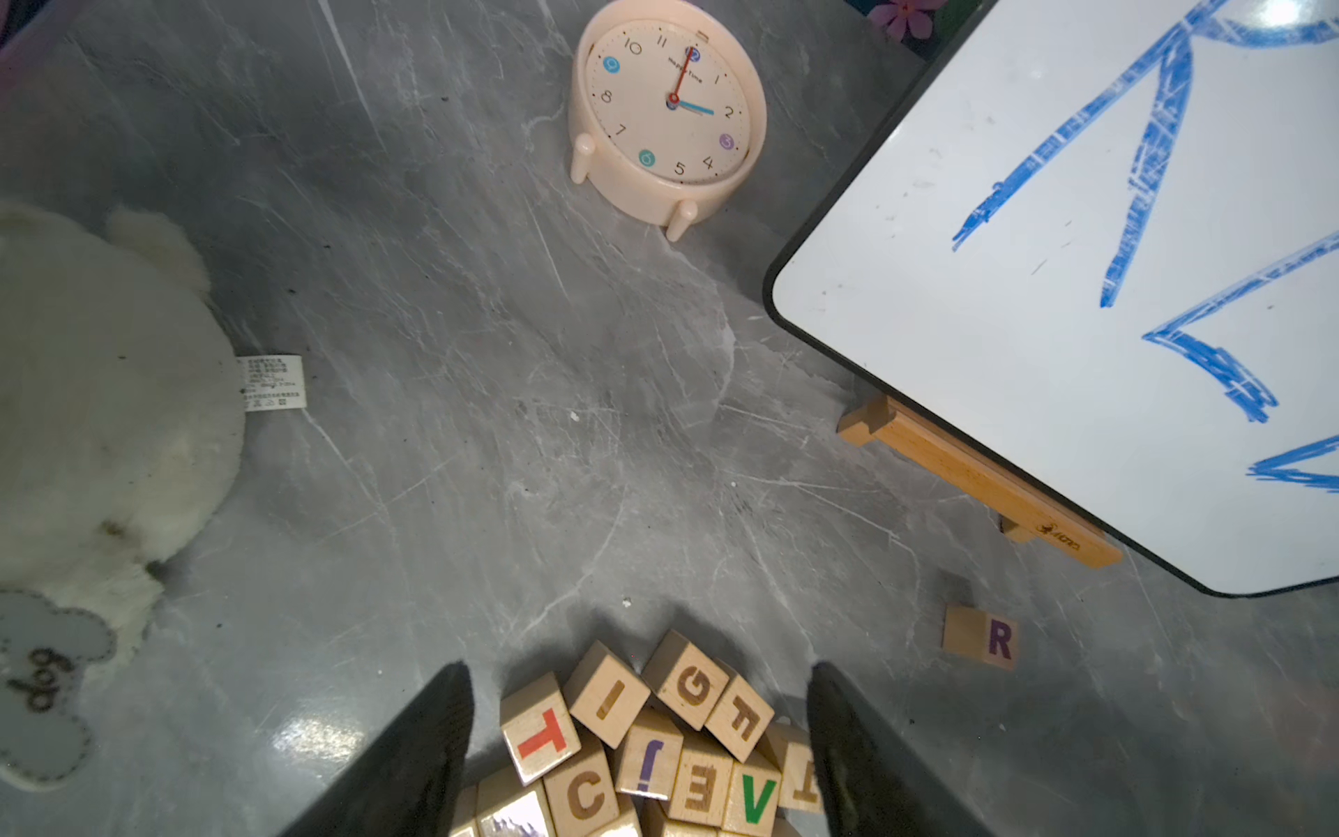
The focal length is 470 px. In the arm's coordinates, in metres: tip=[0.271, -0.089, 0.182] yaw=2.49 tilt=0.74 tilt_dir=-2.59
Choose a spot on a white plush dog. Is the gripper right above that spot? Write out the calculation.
White plush dog: at (118, 367)
Going straight down, the gripper lands at: (550, 587)
Gap right in the picture ≈ -0.148 m
Gap up in the picture ≈ 0.077 m
Picture right, in the arm's axes = (cos(yaw), sin(yaw)) = (cos(2.49), sin(2.49)) = (-0.795, 0.606)
Picture up, in the arm's axes = (-sin(yaw), cos(yaw)) = (-0.606, -0.795)
Move = gap right * picture right + gap up * picture up = -0.148 * (-0.795, 0.606) + 0.077 * (-0.606, -0.795) = (0.071, -0.151) m
Goal = tip + move = (0.271, -0.089) + (0.071, -0.151) = (0.342, -0.240) m
Distance to move = sqrt(0.071^2 + (-0.151)^2) = 0.167 m
Lined up (within 0.02 m)? 0.167 >= 0.02, so no
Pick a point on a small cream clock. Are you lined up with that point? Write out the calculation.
Small cream clock: at (667, 114)
Going straight down, the gripper lands at: (550, 587)
Gap right in the picture ≈ 0.056 m
Gap up in the picture ≈ 0.260 m
Picture right, in the arm's axes = (cos(yaw), sin(yaw)) = (cos(2.49), sin(2.49)) = (-0.795, 0.606)
Picture up, in the arm's axes = (-sin(yaw), cos(yaw)) = (-0.606, -0.795)
Move = gap right * picture right + gap up * picture up = 0.056 * (-0.795, 0.606) + 0.260 * (-0.606, -0.795) = (-0.202, -0.173) m
Goal = tip + move = (0.271, -0.089) + (-0.202, -0.173) = (0.069, -0.262) m
Distance to move = sqrt((-0.202)^2 + (-0.173)^2) = 0.266 m
Lined up (within 0.02 m)? 0.266 >= 0.02, so no
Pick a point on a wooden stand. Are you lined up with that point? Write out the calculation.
Wooden stand: at (1034, 515)
Going straight down, the gripper lands at: (550, 587)
Gap right in the picture ≈ 0.290 m
Gap up in the picture ≈ 0.035 m
Picture right, in the arm's axes = (cos(yaw), sin(yaw)) = (cos(2.49), sin(2.49)) = (-0.795, 0.606)
Picture up, in the arm's axes = (-sin(yaw), cos(yaw)) = (-0.606, -0.795)
Move = gap right * picture right + gap up * picture up = 0.290 * (-0.795, 0.606) + 0.035 * (-0.606, -0.795) = (-0.252, 0.148) m
Goal = tip + move = (0.271, -0.089) + (-0.252, 0.148) = (0.019, 0.059) m
Distance to move = sqrt((-0.252)^2 + 0.148^2) = 0.292 m
Lined up (within 0.02 m)? 0.292 >= 0.02, so no
